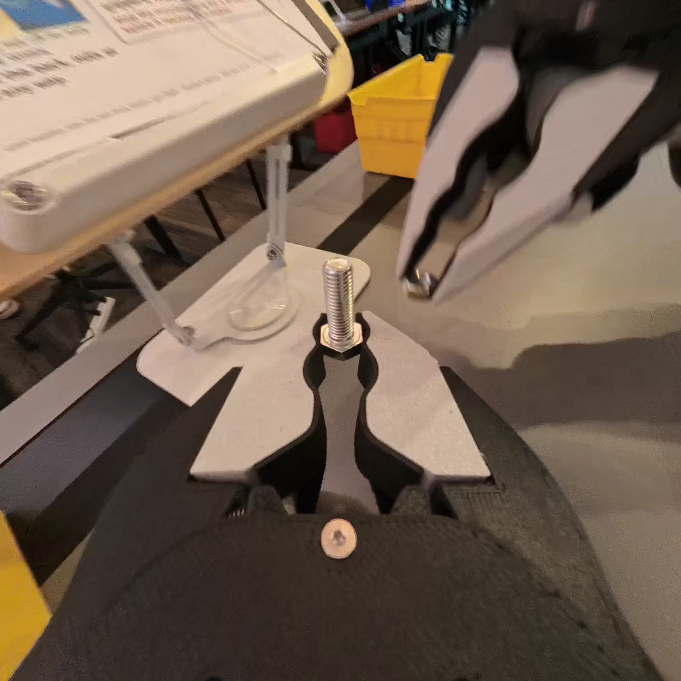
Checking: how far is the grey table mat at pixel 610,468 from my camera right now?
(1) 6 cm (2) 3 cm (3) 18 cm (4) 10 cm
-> 3
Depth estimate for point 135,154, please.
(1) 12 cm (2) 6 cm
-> 1
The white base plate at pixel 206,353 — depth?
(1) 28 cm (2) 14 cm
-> 1
